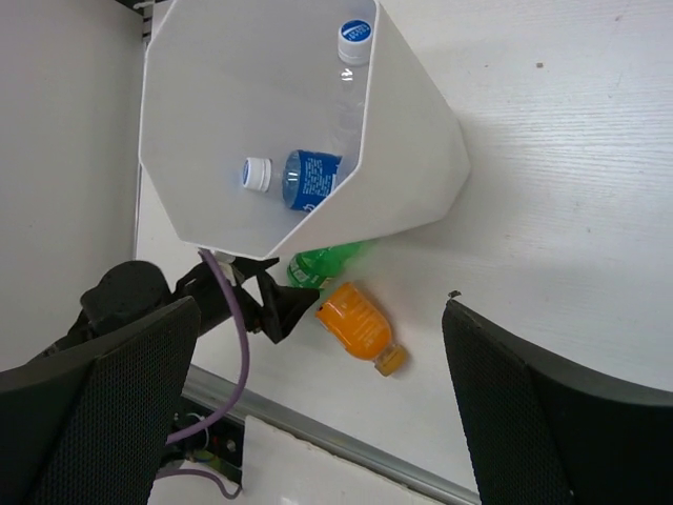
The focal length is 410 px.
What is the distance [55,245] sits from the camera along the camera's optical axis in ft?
2.574

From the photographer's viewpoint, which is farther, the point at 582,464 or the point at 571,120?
the point at 571,120

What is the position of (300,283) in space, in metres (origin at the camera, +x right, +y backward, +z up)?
(-0.048, -0.537, -0.032)

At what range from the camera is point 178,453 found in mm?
683

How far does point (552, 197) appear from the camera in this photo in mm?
422

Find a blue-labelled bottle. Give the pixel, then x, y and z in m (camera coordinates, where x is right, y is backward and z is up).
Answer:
(312, 177), at (-0.022, -0.379, 0.075)

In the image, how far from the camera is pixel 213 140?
1.213ft

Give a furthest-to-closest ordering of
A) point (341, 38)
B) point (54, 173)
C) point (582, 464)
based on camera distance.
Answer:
1. point (54, 173)
2. point (341, 38)
3. point (582, 464)

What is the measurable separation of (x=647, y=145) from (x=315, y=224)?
0.341 m

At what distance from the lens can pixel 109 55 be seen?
81.9 centimetres

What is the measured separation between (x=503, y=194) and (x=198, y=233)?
1.054 ft

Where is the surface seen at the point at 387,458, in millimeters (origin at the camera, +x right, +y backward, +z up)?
(66, -536, -260)

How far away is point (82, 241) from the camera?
0.827 metres

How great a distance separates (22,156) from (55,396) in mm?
845

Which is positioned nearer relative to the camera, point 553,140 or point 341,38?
point 341,38

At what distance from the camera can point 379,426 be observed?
1.774ft

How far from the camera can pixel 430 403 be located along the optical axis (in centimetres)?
50.1

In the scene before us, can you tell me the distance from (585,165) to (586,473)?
1.372 feet
